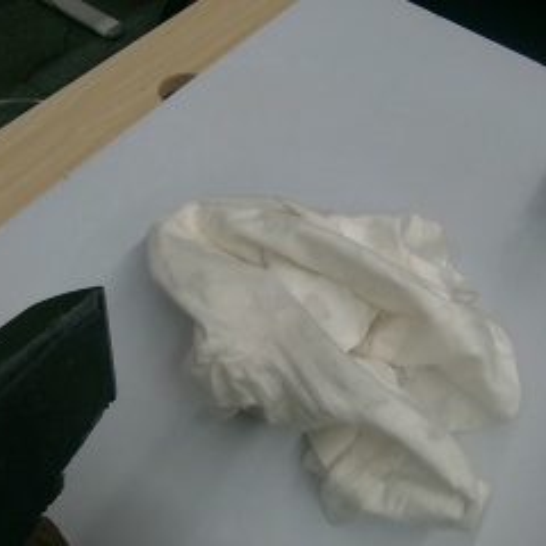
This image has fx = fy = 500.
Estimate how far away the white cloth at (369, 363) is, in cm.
27.6
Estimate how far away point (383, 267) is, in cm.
26.6
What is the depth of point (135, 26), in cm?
151.5
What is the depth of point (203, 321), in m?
0.25
